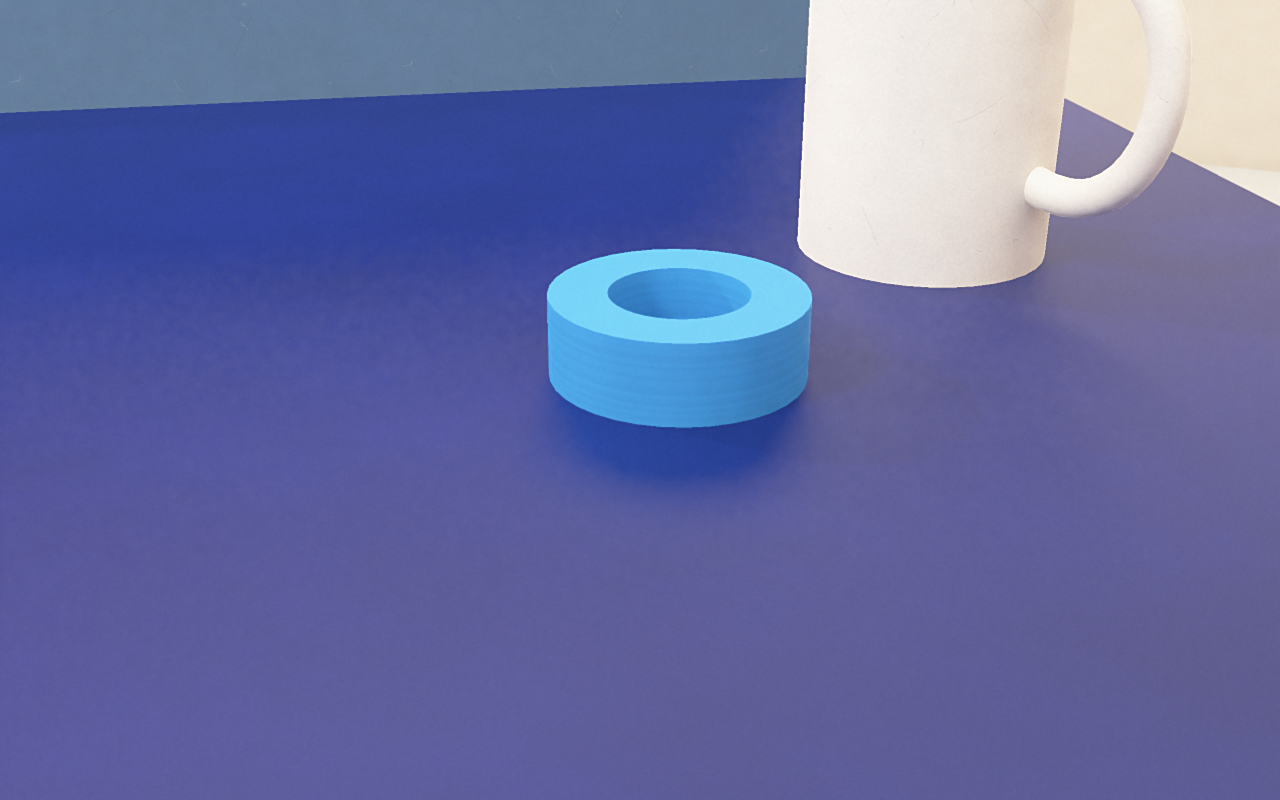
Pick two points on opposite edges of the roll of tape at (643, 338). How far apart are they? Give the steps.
Physical size ≈ 5.6 cm
Opposite edges: (548, 338), (809, 338)
Apparent size = 809 - 548 = 261 px
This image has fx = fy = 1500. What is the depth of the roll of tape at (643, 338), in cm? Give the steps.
Depth = focal length × physical size / apparent size = 1500 × 5.6 / 261 = 32.2 cm
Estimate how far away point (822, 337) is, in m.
0.36
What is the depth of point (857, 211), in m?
0.39
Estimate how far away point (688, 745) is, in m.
0.22
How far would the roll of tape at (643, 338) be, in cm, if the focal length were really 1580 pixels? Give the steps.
Depth = focal length × physical size / apparent size = 1580 × 5.6 / 261 = 33.9 cm
